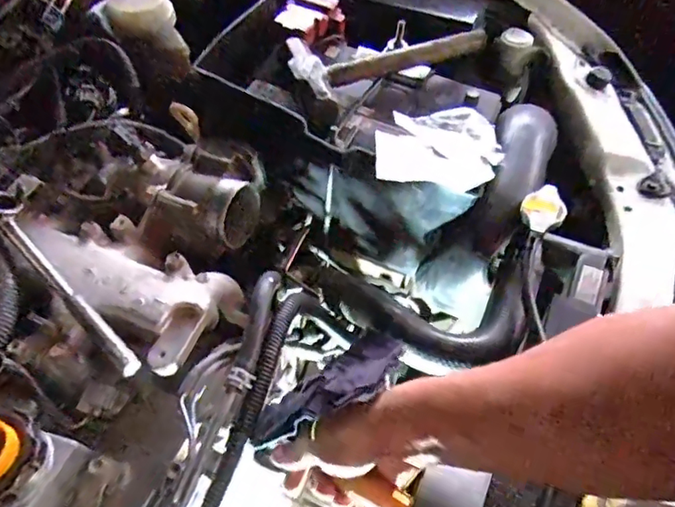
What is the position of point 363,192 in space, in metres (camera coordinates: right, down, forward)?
(0.030, -0.073, 0.628)

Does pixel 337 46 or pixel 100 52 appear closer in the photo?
pixel 100 52

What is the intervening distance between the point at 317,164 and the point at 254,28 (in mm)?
188

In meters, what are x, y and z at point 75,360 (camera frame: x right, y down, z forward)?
(-0.216, 0.088, 0.437)

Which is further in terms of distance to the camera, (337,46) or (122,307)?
(337,46)

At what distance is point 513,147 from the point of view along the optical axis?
25.34 inches

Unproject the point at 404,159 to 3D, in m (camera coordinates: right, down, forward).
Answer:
(0.071, -0.099, 0.559)

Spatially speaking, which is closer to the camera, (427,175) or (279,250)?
(427,175)

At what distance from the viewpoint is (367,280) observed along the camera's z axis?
0.786 meters

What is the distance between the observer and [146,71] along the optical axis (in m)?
0.702

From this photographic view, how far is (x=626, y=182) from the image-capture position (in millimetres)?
640

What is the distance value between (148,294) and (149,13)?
42.8 centimetres

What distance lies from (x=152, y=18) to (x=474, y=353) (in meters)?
0.578

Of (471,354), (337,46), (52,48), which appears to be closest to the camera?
(471,354)

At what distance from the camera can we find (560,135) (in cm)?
65.9

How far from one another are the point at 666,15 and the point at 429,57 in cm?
32.0

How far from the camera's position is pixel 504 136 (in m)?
0.656

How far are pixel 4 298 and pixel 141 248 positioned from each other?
0.404 ft

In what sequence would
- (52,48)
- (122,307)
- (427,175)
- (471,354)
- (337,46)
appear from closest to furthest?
(122,307)
(471,354)
(427,175)
(52,48)
(337,46)

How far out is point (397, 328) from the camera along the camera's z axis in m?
0.515

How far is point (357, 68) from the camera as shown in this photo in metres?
0.641

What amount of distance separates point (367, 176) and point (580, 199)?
260 millimetres

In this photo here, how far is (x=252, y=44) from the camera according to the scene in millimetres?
647
